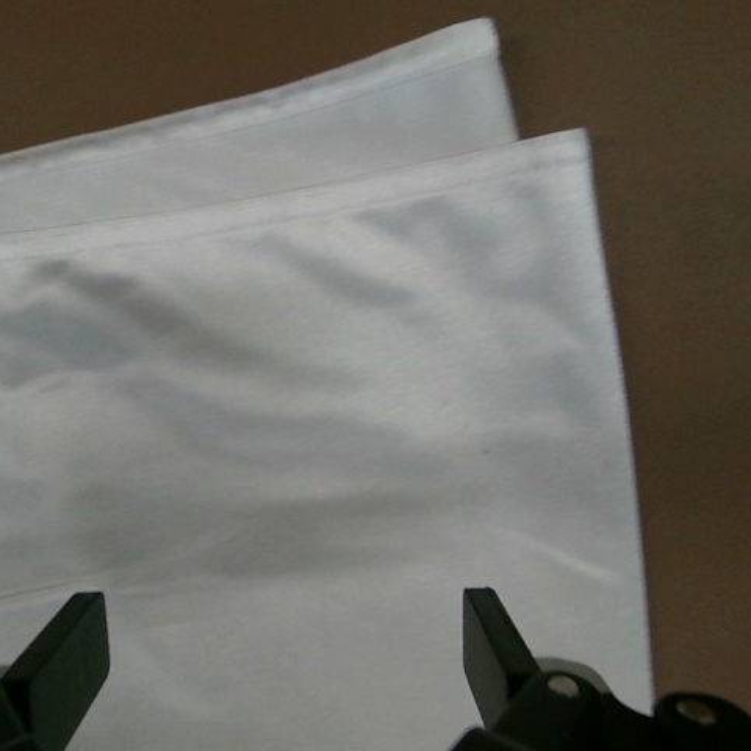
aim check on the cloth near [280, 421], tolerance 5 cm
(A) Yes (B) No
A

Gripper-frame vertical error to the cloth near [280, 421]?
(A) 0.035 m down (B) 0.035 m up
B

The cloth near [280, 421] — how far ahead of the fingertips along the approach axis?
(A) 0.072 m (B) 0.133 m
A

